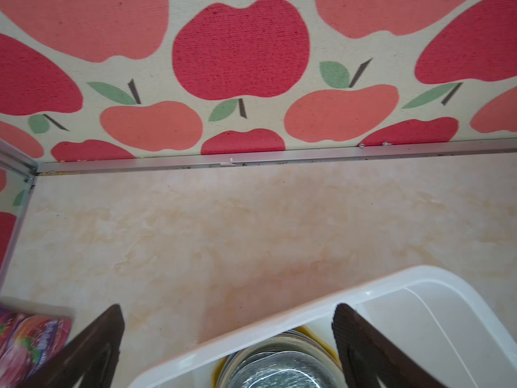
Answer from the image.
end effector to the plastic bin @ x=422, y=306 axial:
9cm
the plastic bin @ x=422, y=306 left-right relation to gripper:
Right
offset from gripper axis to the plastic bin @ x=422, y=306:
Right by 20cm and down by 12cm
